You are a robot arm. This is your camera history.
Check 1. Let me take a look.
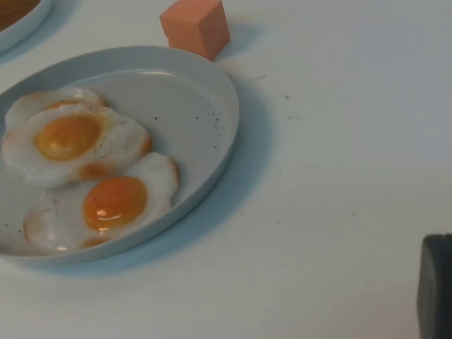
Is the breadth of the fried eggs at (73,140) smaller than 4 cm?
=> no
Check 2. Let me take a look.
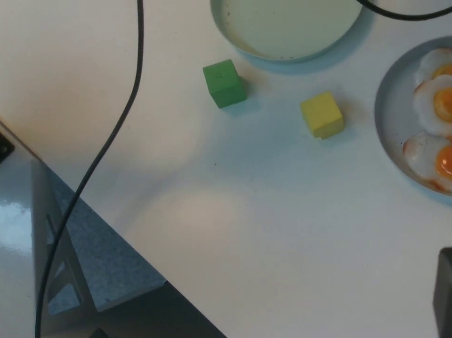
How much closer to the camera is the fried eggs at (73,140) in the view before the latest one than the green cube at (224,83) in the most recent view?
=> 11.8 cm
